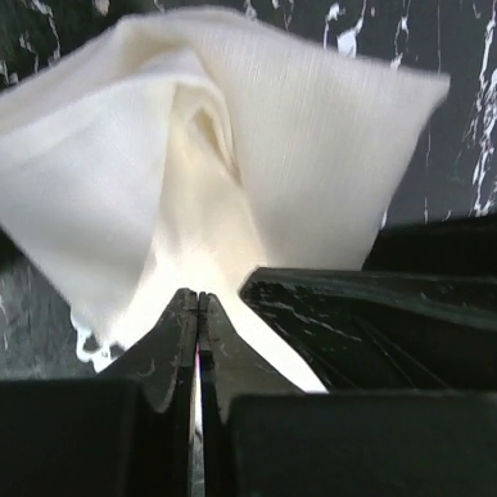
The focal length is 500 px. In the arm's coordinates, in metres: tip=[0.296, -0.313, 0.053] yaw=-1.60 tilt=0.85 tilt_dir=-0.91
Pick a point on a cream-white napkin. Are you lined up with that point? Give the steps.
Cream-white napkin: at (203, 148)
Going straight down, the gripper lands at: (160, 278)
Offset right in the picture: about 0.010 m
Offset up in the picture: about 0.042 m
Picture right, in the arm's axes = (cos(yaw), sin(yaw)) = (cos(-1.60), sin(-1.60)) = (-0.029, -1.000)
Picture up, in the arm's axes = (-sin(yaw), cos(yaw)) = (1.000, -0.029)
Move = offset right * picture right + offset up * picture up = 0.010 * (-0.029, -1.000) + 0.042 * (1.000, -0.029) = (0.042, -0.011) m
New position = tip + move = (0.296, -0.313) + (0.042, -0.011) = (0.338, -0.324) m
Distance to move = sqrt(0.042^2 + (-0.011)^2) = 0.043 m
Lined up (within 0.02 m)? 0.043 >= 0.02, so no
